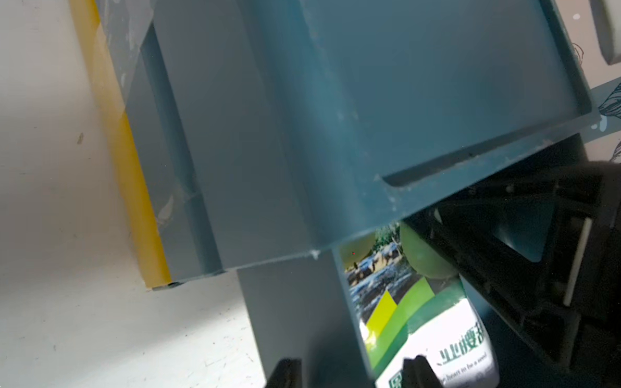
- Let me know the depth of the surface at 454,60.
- Estimated at 11.3 centimeters.
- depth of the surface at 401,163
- 8.5 centimeters from the camera.
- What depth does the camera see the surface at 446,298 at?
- Approximately 17.3 centimeters.
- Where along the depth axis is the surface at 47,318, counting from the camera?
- 22.9 centimeters, roughly.
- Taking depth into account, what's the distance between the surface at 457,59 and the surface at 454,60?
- approx 0.2 centimeters
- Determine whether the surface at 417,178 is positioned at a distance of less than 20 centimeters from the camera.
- yep
